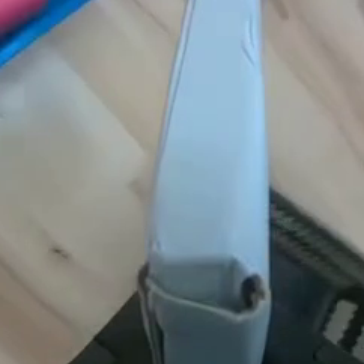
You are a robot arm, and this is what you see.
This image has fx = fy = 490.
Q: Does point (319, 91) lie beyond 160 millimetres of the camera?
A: Yes.
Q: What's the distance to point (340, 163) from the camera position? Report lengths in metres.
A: That's 0.351 metres.
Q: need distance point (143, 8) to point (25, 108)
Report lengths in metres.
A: It's about 0.089 metres.
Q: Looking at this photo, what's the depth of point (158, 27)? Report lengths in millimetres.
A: That's 283 millimetres.
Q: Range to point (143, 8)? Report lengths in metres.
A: Looks like 0.279 metres.
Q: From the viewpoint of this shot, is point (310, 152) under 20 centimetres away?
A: No.
